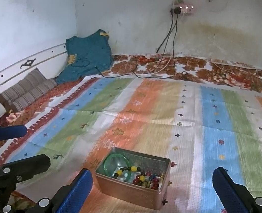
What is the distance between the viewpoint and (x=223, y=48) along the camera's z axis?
94.6 centimetres

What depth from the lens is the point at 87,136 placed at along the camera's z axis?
489 millimetres

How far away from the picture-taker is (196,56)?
1058 millimetres

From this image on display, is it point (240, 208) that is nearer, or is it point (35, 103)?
point (240, 208)

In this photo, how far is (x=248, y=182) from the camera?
270 millimetres

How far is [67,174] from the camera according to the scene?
0.352m

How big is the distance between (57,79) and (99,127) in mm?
696

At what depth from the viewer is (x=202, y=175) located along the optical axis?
0.318m

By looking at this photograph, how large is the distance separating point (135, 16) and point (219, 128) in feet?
3.507

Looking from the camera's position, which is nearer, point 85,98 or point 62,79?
point 85,98

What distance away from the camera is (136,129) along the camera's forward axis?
0.510 meters

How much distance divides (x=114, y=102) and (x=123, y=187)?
45.1cm

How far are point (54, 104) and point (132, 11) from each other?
3.007ft

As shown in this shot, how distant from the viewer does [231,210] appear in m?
0.063

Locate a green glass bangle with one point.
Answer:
(116,164)

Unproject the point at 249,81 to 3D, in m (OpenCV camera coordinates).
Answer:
(0.750, -0.198, 0.786)

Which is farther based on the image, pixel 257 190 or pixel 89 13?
pixel 89 13

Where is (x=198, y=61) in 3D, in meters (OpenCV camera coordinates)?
(0.467, -0.339, 1.013)
